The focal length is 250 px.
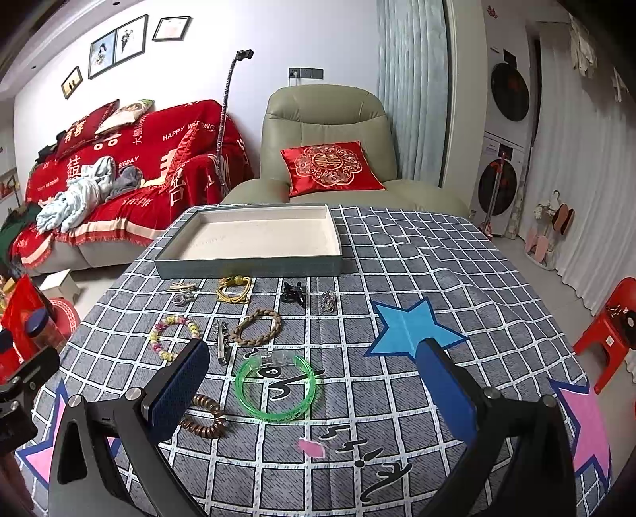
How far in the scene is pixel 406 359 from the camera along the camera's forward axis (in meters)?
0.236

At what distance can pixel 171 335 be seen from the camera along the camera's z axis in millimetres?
254

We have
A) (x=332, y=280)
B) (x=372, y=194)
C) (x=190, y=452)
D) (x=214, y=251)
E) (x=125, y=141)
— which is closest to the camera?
(x=190, y=452)

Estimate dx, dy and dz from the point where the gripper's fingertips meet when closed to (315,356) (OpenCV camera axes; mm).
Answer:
(4, 51, 113)

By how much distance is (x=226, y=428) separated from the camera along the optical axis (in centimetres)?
17.3

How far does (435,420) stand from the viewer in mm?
174

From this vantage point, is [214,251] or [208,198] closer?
[214,251]

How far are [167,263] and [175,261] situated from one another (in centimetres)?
1.7

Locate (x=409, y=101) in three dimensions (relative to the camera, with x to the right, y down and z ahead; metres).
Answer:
(0.560, -0.977, 1.065)

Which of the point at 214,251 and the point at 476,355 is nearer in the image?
the point at 476,355

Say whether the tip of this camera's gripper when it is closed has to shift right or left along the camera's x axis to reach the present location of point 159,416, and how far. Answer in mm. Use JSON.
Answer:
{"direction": "left", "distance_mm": 48}

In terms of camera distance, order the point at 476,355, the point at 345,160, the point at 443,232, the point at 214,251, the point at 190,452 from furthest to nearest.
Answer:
the point at 345,160 > the point at 443,232 > the point at 214,251 > the point at 476,355 > the point at 190,452

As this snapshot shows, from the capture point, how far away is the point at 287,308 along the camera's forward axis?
0.986ft

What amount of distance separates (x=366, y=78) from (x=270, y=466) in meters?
2.105

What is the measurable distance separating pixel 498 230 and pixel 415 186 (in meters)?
1.347

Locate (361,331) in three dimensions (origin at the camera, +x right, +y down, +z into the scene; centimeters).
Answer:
(5.8, 6.8, 26.9)

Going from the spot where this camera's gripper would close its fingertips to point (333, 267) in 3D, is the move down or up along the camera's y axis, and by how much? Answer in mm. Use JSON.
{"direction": "up", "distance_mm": 44}

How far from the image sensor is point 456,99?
0.861m

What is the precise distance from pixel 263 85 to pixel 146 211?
1.228 metres

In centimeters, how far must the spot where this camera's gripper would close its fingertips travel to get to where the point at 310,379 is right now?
9.8

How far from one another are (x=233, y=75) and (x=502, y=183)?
219.3 cm

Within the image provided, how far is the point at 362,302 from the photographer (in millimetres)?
309

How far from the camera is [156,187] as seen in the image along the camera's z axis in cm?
109.6

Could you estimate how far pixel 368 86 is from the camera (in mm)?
1437

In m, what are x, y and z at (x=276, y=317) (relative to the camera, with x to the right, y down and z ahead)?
(-0.041, 0.053, 0.282)

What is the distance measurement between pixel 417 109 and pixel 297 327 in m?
1.344

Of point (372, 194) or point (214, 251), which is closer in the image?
point (214, 251)
